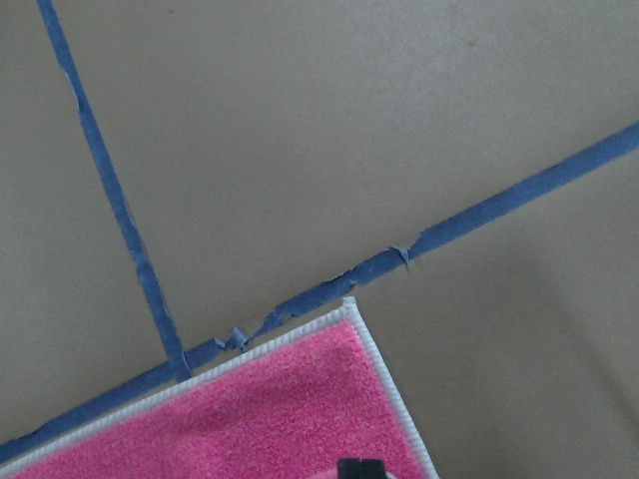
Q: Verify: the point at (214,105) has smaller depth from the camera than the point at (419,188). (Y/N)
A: N
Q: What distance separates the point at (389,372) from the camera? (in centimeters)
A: 21.4 cm
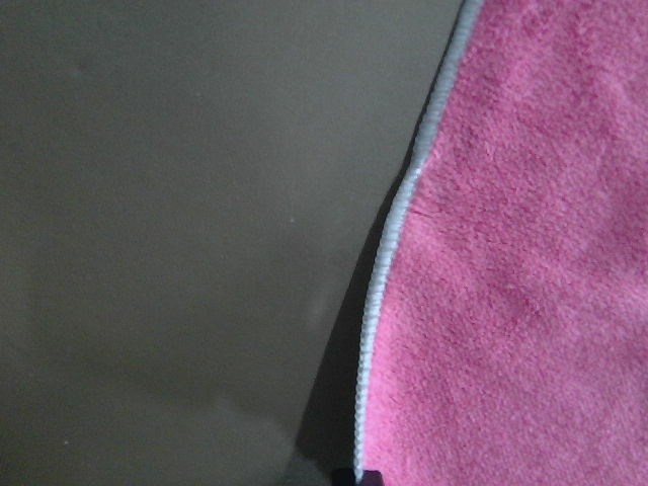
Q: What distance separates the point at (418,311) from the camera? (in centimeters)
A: 17.5 cm
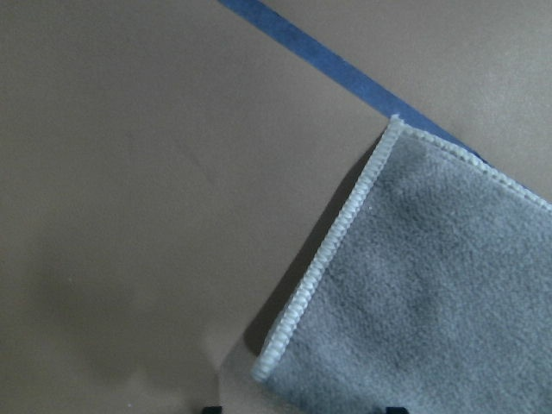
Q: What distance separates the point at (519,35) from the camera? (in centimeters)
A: 18.3 cm
